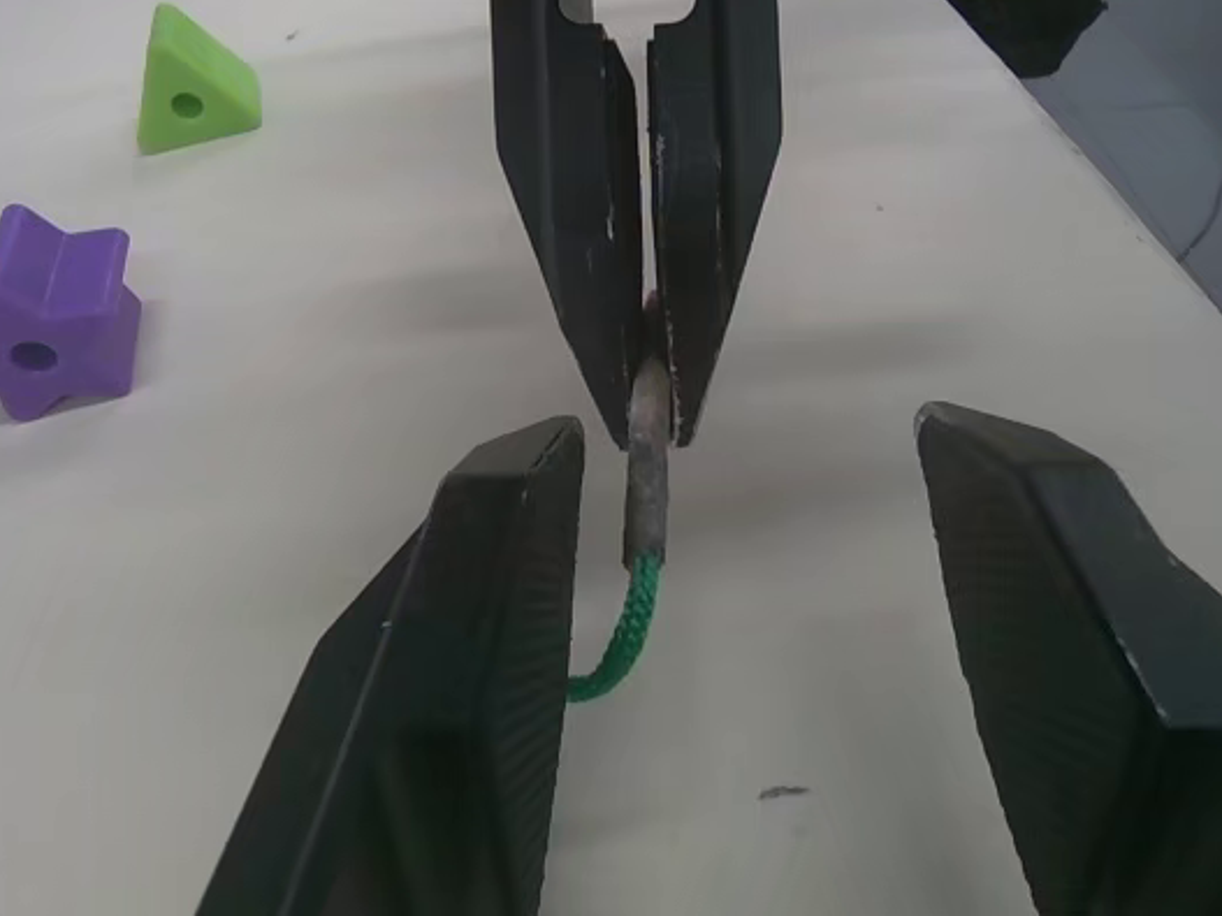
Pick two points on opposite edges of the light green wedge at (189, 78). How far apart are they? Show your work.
Actual size ~ 3.0 cm
Opposite edges: (144, 78), (256, 78)
Size in the image = 256 - 144 = 112 px
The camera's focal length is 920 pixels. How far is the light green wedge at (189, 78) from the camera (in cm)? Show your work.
Distance = focal length * actual size / size in the image = 920 * 3.0 / 112 = 24.6 cm
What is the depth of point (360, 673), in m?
0.064
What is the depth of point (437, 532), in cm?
7.1
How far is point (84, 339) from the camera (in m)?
0.172
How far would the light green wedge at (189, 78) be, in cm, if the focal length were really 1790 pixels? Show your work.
Distance = focal length * actual size / size in the image = 1790 * 3.0 / 112 = 47.9 cm
